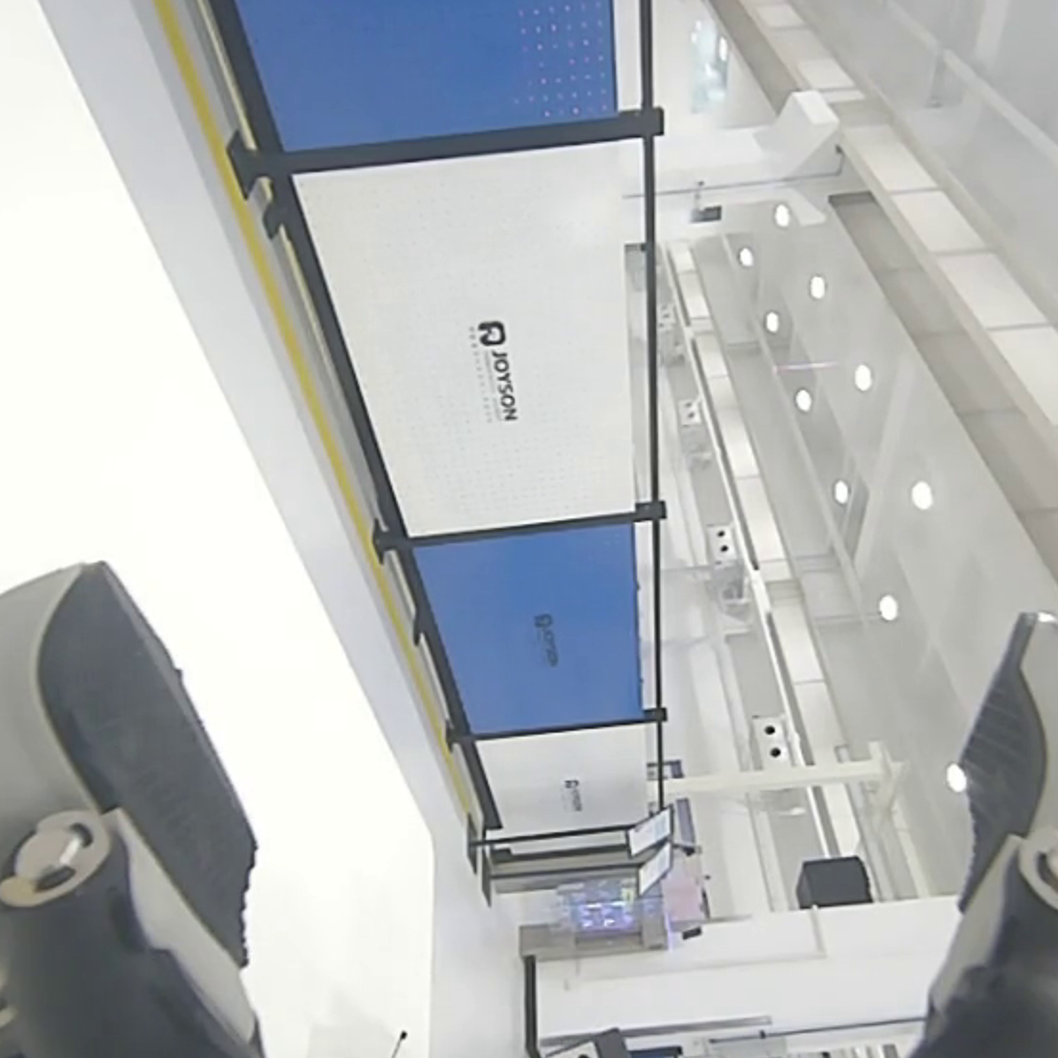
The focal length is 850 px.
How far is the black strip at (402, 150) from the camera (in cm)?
219.9
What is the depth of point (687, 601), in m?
5.862
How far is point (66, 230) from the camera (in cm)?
37.5
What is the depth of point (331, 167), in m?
2.225
